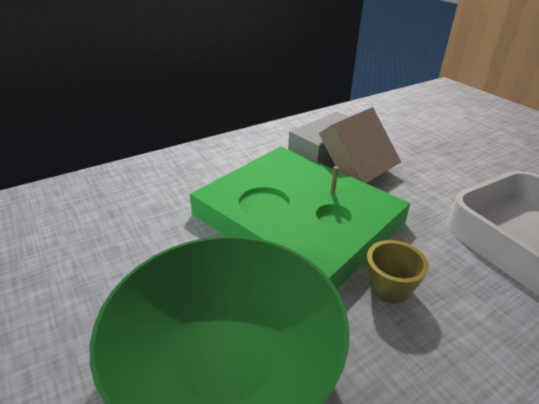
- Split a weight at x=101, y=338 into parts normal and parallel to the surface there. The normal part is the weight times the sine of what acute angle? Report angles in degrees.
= 22
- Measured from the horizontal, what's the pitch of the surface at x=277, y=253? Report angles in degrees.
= 68
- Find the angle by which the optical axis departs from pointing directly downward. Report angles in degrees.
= 54
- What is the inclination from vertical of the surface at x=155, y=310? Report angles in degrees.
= 45
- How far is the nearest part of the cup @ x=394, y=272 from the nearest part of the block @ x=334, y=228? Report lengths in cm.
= 1.1
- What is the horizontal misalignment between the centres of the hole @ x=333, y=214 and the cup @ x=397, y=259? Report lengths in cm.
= 8.6
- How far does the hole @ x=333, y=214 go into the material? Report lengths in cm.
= 0.9
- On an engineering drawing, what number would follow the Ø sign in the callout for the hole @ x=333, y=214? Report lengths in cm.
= 3.6
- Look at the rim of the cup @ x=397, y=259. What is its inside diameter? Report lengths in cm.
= 4.3
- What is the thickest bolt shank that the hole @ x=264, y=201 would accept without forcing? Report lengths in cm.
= 5.4
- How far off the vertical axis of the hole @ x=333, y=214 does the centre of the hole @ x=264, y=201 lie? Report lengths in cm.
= 7.4
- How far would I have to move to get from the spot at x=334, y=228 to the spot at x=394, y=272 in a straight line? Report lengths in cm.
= 6.8
